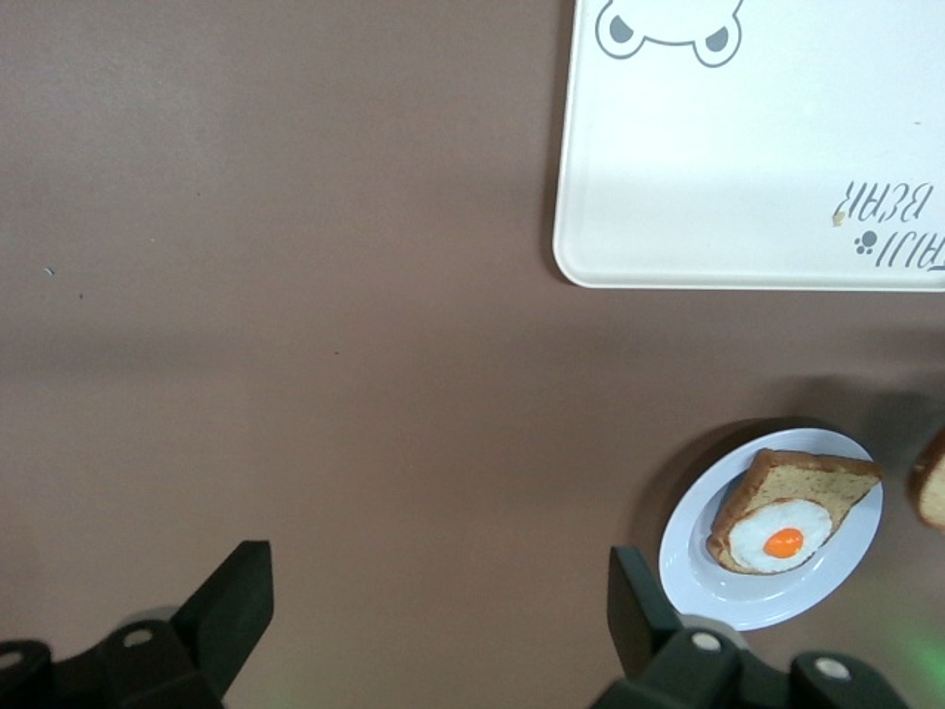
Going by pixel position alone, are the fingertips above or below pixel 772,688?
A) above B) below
A
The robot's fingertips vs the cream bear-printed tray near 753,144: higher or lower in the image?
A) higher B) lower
B
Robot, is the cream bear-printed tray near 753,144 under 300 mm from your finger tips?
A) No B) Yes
A
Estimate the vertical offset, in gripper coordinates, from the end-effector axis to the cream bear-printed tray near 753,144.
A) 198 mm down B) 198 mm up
B
